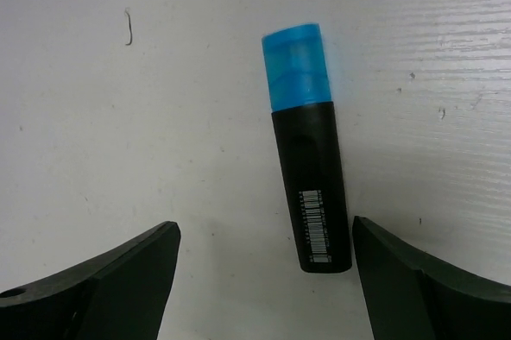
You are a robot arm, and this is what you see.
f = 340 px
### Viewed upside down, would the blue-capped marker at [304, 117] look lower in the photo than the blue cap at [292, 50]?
no

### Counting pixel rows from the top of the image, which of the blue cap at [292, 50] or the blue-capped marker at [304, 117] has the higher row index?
the blue-capped marker

